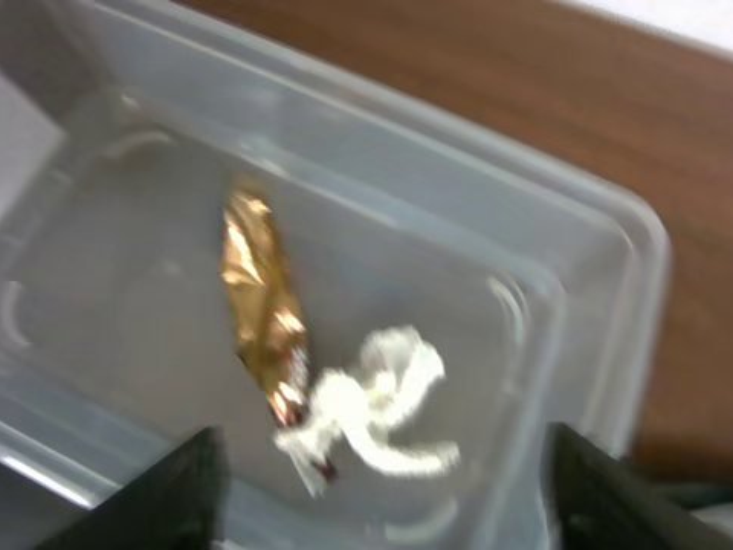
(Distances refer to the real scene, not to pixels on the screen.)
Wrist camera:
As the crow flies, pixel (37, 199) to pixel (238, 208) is 12.8 cm.
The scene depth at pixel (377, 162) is 26.7 cm.
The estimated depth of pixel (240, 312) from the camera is 26.7 cm.
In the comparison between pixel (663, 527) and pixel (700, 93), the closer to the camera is pixel (663, 527).
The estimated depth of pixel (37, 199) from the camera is 30.2 cm.
